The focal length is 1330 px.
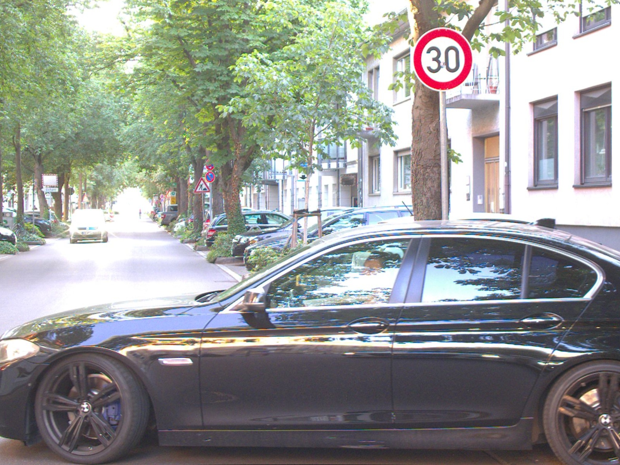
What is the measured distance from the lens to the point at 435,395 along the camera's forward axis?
7.54 metres

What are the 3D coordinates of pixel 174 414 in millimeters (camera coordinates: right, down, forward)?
(-784, 1048, 7674)

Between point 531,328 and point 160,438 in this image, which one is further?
point 160,438

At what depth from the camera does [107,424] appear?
7739mm

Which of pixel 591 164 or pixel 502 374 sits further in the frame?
pixel 591 164

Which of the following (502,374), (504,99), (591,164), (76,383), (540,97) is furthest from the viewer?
(504,99)

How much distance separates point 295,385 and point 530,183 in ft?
78.4

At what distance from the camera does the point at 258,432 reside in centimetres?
756

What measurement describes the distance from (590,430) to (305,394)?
1.61m

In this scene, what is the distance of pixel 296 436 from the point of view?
25.1ft

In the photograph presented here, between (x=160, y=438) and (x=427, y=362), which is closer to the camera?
(x=427, y=362)

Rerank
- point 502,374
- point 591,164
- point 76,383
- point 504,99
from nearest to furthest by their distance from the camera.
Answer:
point 502,374, point 76,383, point 591,164, point 504,99

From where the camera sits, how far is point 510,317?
7462 mm

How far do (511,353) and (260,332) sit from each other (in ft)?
4.69

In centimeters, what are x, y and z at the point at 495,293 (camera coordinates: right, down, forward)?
(113, 37, 814)

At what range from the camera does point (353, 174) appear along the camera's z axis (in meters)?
57.5

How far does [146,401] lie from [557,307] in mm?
2444

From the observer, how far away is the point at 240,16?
3523 cm

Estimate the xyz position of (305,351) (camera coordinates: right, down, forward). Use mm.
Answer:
(-25, 675, 7569)

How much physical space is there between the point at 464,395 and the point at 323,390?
0.81 m

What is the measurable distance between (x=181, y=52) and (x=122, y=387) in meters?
32.1

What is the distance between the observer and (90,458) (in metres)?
7.82

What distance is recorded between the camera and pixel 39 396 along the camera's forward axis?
7.95m
